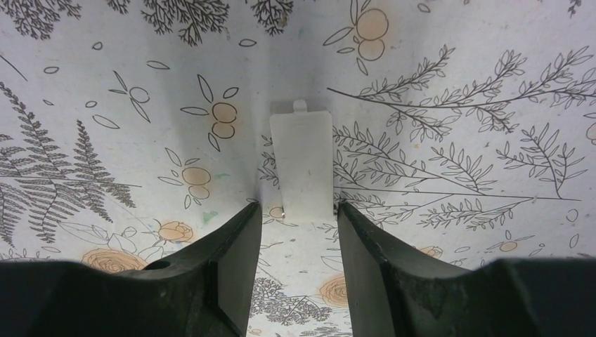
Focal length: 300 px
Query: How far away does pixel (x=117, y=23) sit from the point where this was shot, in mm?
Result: ~96 millimetres.
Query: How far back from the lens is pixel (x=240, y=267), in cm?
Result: ~10.3 centimetres.
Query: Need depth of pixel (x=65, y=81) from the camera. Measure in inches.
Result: ~4.3 inches.
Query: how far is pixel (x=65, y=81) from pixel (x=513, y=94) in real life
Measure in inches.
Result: ~6.5 inches.
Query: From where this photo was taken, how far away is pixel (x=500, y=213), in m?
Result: ~0.153 metres.
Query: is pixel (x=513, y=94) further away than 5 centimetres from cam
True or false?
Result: True.
